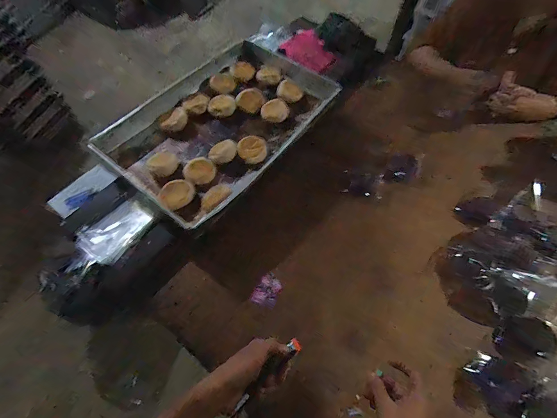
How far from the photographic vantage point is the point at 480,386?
1.876 feet

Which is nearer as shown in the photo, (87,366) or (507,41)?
(87,366)

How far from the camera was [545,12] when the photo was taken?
89.3 cm

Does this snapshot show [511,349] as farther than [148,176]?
No

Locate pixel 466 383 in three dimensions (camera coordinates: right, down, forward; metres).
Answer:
(0.388, 0.360, 0.583)

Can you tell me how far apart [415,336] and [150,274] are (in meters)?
0.621

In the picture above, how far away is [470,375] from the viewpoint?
584 mm

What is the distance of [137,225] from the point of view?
2.244ft

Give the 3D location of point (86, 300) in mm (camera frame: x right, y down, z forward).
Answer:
(-416, 197, 610)

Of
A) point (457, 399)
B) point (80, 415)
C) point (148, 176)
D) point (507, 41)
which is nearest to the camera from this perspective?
point (80, 415)

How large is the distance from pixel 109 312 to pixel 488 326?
0.834 meters

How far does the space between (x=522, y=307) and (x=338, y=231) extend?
0.427 metres

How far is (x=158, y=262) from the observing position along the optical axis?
66.8cm

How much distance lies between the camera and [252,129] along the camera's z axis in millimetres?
849

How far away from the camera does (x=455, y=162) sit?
2.751 feet

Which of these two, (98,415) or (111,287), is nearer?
(98,415)

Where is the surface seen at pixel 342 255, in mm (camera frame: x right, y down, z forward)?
(171, 123, 749)

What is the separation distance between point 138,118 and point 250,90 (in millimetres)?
351

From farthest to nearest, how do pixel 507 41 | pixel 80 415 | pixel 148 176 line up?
pixel 507 41
pixel 148 176
pixel 80 415

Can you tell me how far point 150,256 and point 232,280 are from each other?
202 mm

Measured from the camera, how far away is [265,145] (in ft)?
2.568

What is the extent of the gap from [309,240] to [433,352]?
372 millimetres

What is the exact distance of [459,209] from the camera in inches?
30.90
